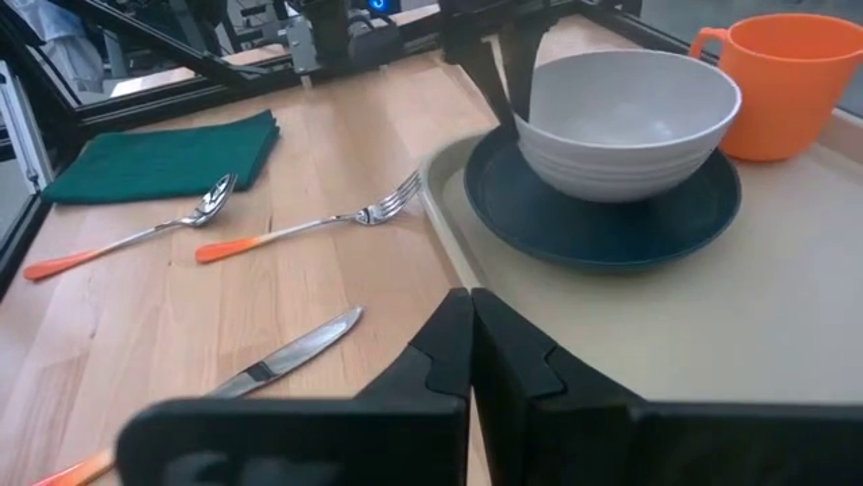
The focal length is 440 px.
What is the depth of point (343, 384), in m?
0.273
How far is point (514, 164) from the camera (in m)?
0.375
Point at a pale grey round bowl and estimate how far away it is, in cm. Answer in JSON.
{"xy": [630, 116], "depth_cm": 35.3}
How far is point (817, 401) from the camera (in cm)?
22.9
